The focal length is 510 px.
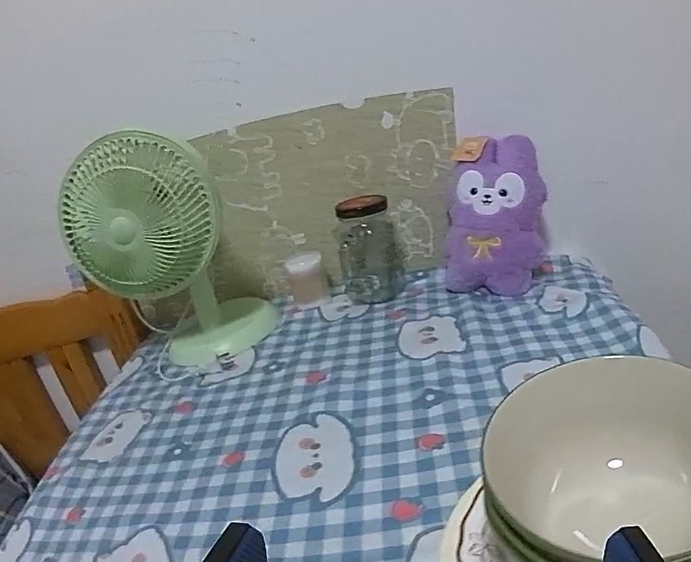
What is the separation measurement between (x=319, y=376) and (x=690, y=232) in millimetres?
655

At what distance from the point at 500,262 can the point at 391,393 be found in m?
0.253

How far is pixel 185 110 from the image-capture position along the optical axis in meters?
0.729

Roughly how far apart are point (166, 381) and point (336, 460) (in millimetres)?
323

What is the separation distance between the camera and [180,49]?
2.277 feet

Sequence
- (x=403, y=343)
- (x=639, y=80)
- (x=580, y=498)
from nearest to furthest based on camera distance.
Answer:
1. (x=580, y=498)
2. (x=403, y=343)
3. (x=639, y=80)

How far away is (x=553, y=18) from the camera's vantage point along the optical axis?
633mm

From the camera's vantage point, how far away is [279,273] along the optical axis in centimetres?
81.2

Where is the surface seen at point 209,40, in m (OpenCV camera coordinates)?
(-0.214, -0.368, 0.688)

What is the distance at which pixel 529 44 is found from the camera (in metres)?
0.653

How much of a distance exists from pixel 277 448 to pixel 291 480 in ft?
0.163

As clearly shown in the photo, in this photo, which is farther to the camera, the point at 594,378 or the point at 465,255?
the point at 465,255

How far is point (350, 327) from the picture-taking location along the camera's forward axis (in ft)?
2.163

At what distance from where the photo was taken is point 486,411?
432mm

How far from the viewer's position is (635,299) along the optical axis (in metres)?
0.768

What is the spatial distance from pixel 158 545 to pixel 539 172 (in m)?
0.686

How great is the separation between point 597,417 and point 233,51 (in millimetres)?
692

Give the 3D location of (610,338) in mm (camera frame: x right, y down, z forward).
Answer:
(288, 54, 500)

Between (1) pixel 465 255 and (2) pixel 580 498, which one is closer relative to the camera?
(2) pixel 580 498

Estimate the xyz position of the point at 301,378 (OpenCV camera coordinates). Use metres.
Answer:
(-0.050, 0.107, 0.562)

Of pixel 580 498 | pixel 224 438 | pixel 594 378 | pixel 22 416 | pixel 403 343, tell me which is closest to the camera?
pixel 580 498

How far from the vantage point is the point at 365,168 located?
745mm

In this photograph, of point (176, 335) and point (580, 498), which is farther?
point (176, 335)
